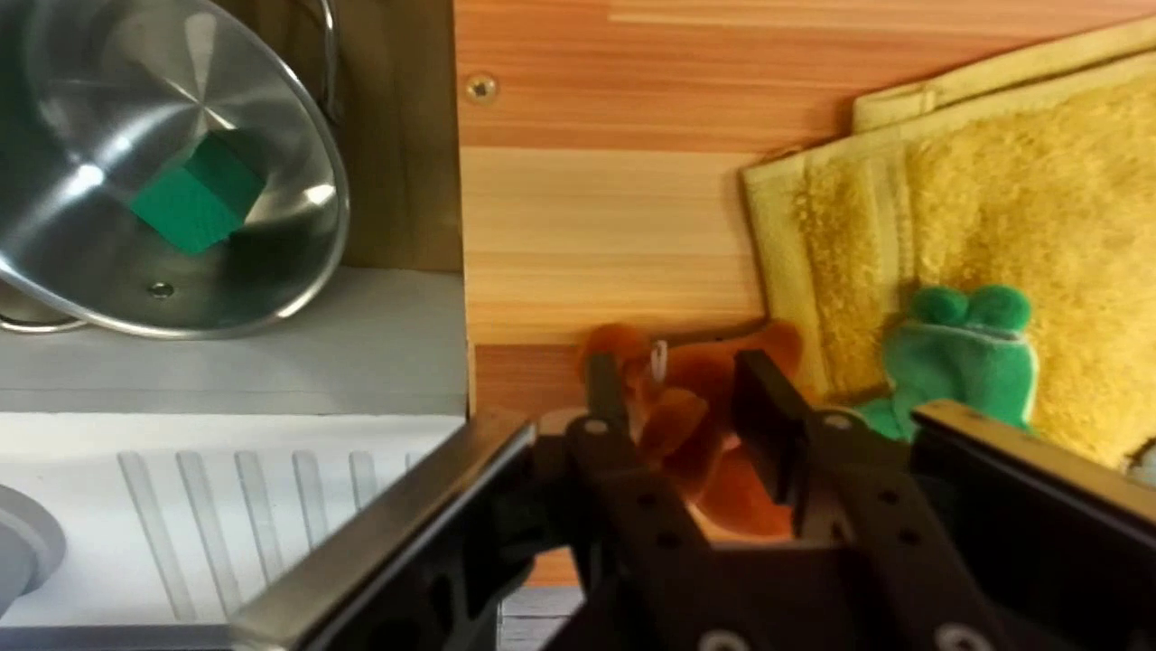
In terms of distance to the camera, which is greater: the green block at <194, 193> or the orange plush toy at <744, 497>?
green block
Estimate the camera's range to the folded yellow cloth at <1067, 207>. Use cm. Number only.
17.4
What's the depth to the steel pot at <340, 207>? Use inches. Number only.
8.5
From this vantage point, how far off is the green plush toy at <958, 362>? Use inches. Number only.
6.6
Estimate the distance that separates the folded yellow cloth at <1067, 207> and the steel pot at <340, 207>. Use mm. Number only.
210
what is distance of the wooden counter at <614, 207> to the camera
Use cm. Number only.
17.9
